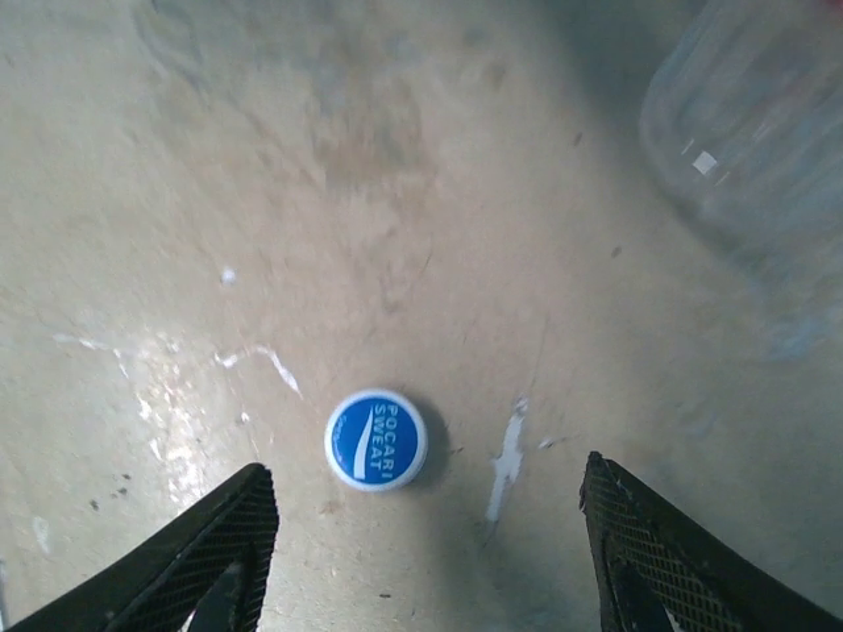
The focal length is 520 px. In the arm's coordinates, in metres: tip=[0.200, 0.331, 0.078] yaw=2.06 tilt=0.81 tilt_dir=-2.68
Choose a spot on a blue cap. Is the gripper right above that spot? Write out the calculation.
Blue cap: pixel (378, 439)
Where the gripper would land: (424, 487)
Gap right in the image ≈ -0.013 m
Gap up in the image ≈ 0.014 m
Image right, in the arm's axes = (cos(yaw), sin(yaw)) = (cos(2.06), sin(2.06)) = (-0.470, 0.883)
Image up, in the arm's axes = (-sin(yaw), cos(yaw)) = (-0.883, -0.470)
Move = gap right × image right + gap up × image up = -0.013 × (-0.470, 0.883) + 0.014 × (-0.883, -0.470) = (-0.006, -0.018) m
Goal = tip + move = (0.200, 0.331) + (-0.006, -0.018) = (0.194, 0.313) m
Distance to move = √((-0.006)² + (-0.018)²) = 0.019 m
Lined up (within 0.02 m)? 0.019 < 0.02, so yes
